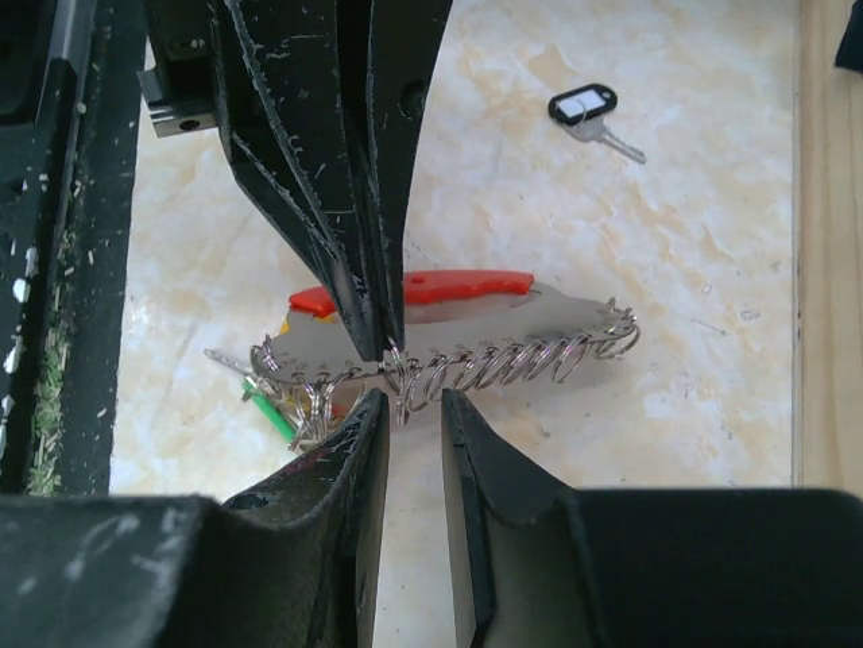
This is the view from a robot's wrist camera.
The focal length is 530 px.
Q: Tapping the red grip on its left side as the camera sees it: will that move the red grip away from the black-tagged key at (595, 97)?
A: no
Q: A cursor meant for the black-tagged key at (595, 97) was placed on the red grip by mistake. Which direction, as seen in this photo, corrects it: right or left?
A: right
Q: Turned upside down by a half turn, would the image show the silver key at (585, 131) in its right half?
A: no
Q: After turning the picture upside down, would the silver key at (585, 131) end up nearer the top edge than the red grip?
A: no
